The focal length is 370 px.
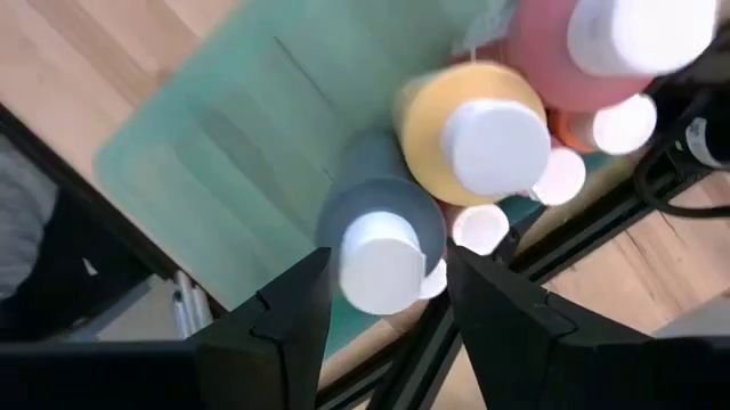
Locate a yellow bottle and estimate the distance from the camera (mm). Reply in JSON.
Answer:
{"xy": [451, 126], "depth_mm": 110}

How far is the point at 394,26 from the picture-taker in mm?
240

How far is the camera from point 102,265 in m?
0.583

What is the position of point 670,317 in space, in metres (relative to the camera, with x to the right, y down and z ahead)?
(0.249, 0.093, 0.298)

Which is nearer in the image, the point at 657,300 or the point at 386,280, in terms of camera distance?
the point at 386,280

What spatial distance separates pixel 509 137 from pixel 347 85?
6.78 inches

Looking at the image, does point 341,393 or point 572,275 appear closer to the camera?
point 572,275

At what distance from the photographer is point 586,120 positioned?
15.8 cm

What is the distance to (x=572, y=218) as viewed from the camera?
10.76 inches

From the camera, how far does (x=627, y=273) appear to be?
0.287 m

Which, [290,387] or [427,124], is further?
[427,124]

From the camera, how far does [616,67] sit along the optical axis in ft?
0.313

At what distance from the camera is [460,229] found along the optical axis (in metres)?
0.175

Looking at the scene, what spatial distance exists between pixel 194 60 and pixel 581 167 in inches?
9.52

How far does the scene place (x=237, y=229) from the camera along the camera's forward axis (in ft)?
0.940

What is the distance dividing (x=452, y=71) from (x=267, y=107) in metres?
0.168

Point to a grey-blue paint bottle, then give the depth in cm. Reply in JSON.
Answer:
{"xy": [370, 206], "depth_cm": 13.1}

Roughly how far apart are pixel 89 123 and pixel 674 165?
1.331 ft

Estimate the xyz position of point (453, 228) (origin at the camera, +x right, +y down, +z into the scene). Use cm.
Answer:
(4.2, 1.2, 17.6)
